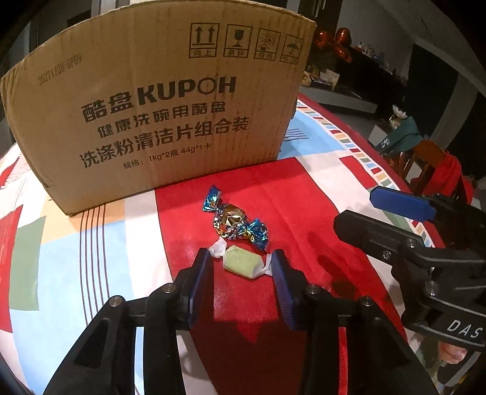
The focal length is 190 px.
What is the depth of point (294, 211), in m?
0.162
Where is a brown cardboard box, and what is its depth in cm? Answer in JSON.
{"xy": [144, 96], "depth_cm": 8.9}
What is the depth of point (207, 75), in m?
0.095
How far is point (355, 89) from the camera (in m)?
2.187
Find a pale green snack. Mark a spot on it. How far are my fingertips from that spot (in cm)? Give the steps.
Where the fingertips would meet: pixel (240, 255), depth ≈ 13.1 cm
Pale green snack: pixel (247, 263), depth ≈ 11.9 cm
Ahead = object depth − fingertip depth = 11.9 − 13.1 = -1.2 cm
Right of the fingertips ≈ 0.4 cm
Down from the fingertips ≈ 0.3 cm
Distance = √(ahead² + right² + down²) = √((-1.2)² + 0.4² + 0.3²) = 1.3 cm
